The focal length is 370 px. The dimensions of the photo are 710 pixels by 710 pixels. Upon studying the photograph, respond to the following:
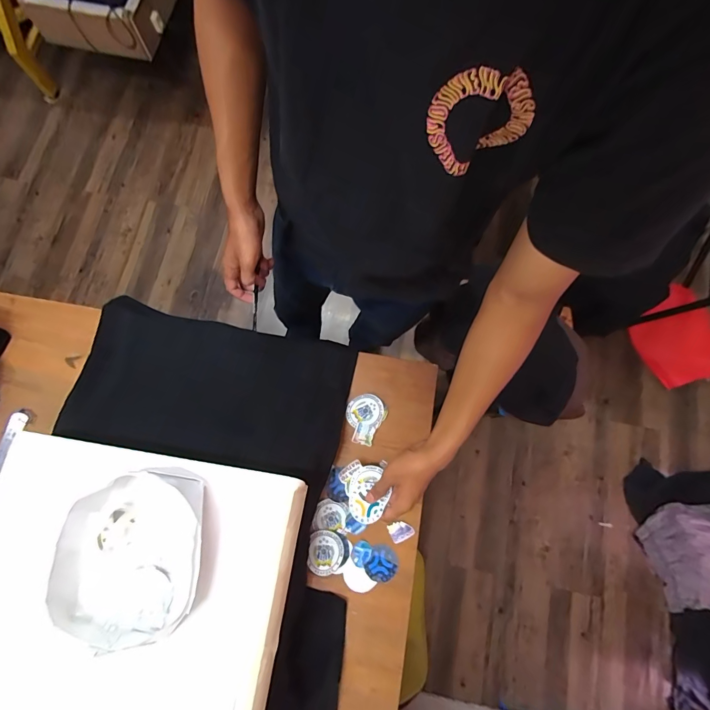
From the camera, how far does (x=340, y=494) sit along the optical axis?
634 mm

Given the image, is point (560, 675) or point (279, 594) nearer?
point (279, 594)

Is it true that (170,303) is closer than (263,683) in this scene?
No

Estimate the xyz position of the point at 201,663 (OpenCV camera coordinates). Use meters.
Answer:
(-0.182, 0.366, 0.434)

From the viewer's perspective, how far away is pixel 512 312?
1.337 feet

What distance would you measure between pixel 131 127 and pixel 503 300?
219.2cm

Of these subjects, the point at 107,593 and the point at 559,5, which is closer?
the point at 559,5

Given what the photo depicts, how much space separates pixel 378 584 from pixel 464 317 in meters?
0.56

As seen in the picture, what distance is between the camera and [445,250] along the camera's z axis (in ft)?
1.55

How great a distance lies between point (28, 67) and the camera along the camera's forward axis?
1713 mm

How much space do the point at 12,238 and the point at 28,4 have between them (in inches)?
38.53

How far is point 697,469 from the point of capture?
1.40 metres

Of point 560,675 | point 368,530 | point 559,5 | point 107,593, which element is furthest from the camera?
point 560,675

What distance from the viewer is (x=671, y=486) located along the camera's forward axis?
138.0cm

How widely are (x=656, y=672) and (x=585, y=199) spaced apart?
1848 mm

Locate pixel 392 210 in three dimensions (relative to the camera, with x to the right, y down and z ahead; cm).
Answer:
(4.1, -15.7, 39.9)

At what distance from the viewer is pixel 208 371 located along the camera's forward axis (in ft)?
2.21

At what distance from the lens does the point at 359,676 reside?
577 mm

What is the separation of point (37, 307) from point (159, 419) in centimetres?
37.1

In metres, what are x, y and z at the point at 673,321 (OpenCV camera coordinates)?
(1.265, -0.134, 1.457)

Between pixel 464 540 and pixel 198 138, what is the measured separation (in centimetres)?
213.0

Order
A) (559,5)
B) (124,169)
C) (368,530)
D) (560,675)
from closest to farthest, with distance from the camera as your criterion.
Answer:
(559,5) < (368,530) < (560,675) < (124,169)

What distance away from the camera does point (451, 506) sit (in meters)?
1.42
